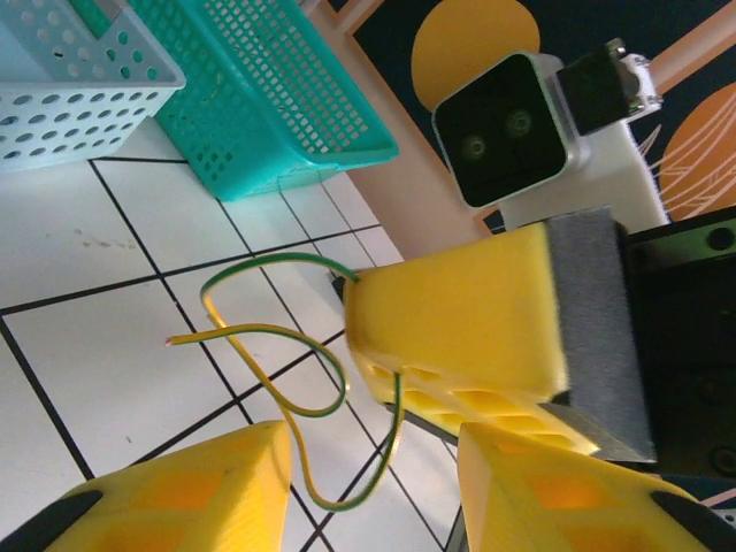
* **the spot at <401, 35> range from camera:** 0.669 m
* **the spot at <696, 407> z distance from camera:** 0.106 m
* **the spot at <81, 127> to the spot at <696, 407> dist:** 0.319 m
